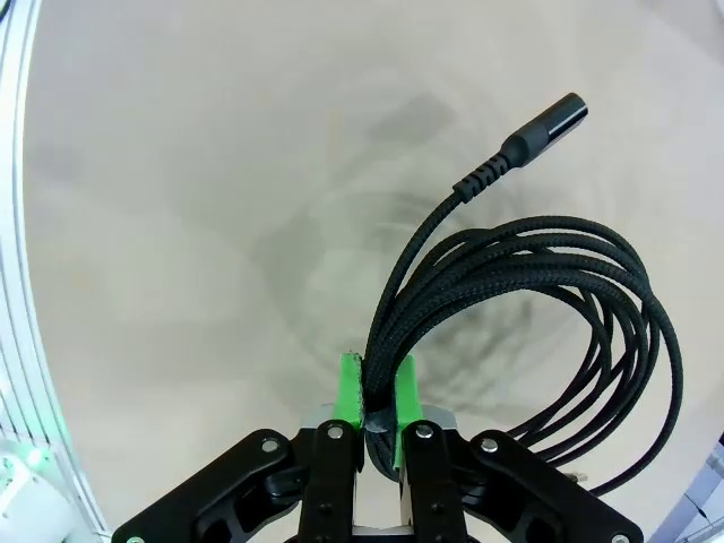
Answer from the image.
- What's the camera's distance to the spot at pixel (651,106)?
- 6.8 in.
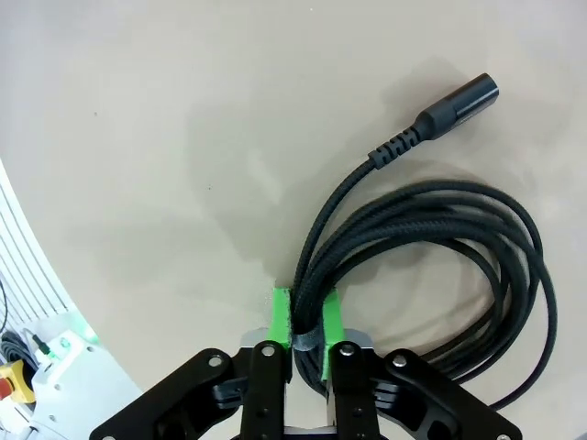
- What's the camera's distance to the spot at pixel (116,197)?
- 5.7 in.
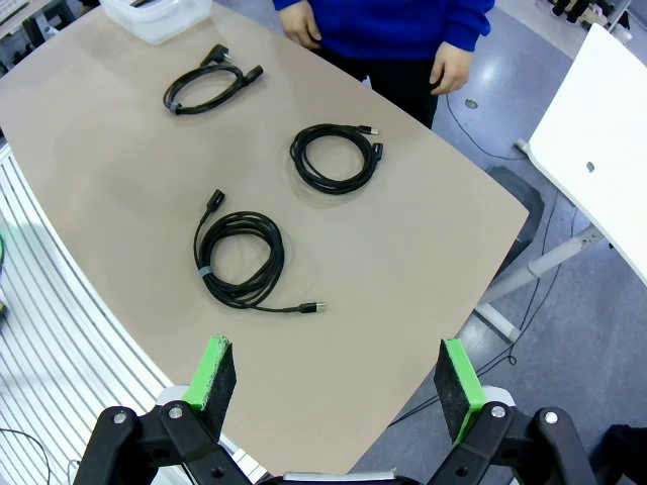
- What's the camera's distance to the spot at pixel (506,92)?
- 77.9 in.
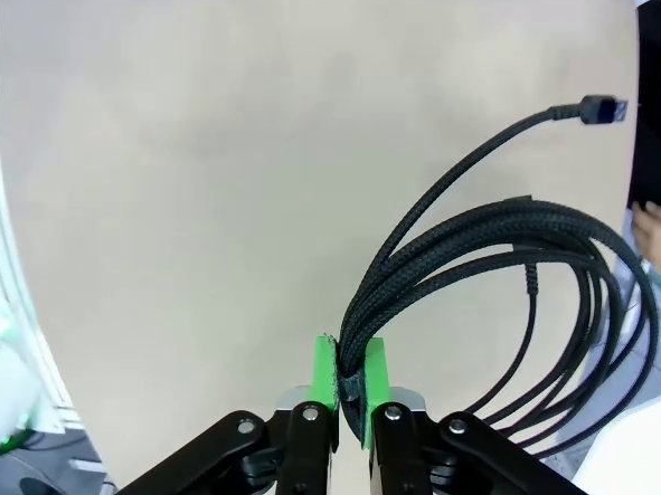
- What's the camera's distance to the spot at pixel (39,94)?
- 9.9 in.
